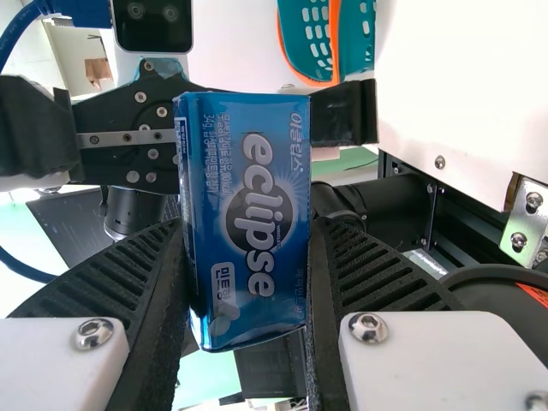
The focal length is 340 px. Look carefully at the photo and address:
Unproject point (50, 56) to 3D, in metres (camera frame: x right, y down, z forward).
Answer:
(-2.043, -1.354, 3.036)

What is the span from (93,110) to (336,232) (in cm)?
15.6

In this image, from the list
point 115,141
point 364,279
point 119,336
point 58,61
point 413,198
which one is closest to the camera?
point 119,336

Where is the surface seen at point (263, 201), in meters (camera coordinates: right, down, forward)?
(-0.003, -0.001, 0.096)

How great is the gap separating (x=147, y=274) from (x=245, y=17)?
73.6cm

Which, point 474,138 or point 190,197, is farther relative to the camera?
point 474,138

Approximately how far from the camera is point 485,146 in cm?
30.3

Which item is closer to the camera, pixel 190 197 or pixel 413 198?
pixel 190 197

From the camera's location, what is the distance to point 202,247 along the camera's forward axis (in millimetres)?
93

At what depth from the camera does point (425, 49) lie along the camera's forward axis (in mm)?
360

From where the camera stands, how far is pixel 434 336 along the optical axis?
6.1 cm

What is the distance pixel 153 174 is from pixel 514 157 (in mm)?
284

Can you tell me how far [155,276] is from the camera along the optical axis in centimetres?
8.5

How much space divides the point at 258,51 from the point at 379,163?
15.48 inches

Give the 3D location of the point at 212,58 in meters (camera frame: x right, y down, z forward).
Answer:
(-0.132, -0.314, 0.717)

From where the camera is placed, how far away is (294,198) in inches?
3.90

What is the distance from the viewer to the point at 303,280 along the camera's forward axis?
10.5cm

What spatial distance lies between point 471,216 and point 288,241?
0.32 metres

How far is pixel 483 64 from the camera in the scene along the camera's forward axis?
290 millimetres

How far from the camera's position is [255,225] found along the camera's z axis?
96 mm

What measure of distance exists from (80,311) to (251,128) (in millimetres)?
60

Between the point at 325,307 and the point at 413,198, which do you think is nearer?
the point at 325,307

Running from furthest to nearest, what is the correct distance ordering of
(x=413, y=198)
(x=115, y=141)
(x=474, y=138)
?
(x=413, y=198), (x=474, y=138), (x=115, y=141)
